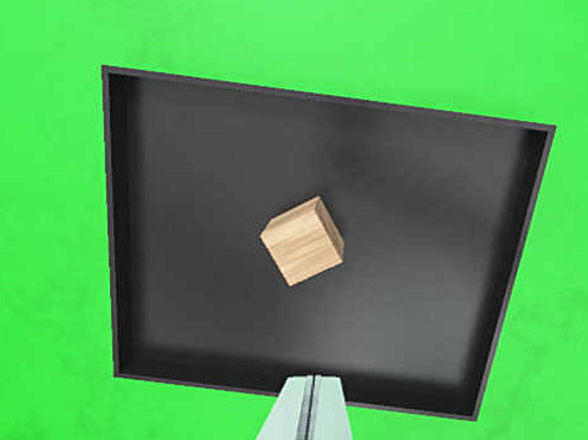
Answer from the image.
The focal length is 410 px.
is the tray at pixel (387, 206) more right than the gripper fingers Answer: Yes
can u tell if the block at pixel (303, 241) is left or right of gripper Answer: Left
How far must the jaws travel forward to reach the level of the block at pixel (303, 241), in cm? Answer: 16 centimetres
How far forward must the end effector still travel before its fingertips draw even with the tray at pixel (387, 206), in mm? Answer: 197 millimetres
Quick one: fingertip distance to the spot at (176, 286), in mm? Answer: 245 millimetres
